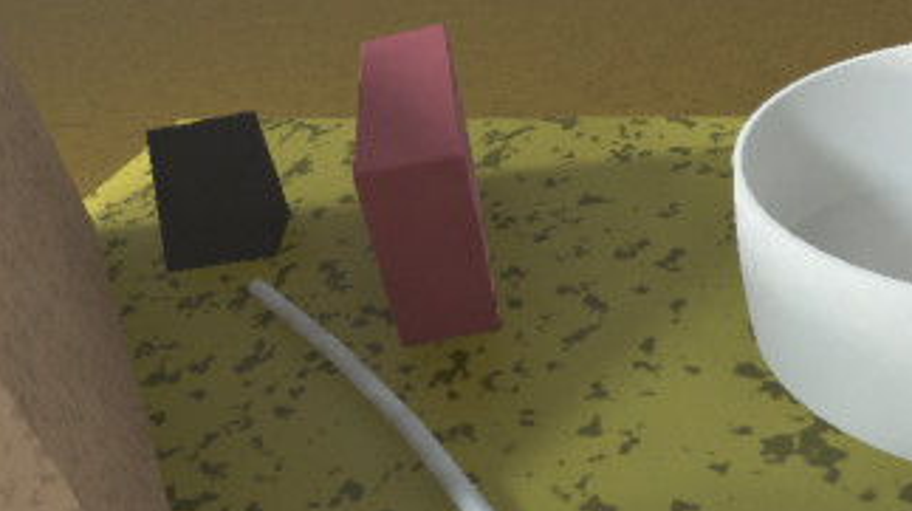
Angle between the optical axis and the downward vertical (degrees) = 57
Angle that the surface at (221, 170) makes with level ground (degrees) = 56
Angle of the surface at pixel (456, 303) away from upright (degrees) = 0
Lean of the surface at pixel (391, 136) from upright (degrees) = 90
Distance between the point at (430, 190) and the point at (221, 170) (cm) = 11.8
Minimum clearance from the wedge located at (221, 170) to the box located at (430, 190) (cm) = 4.3
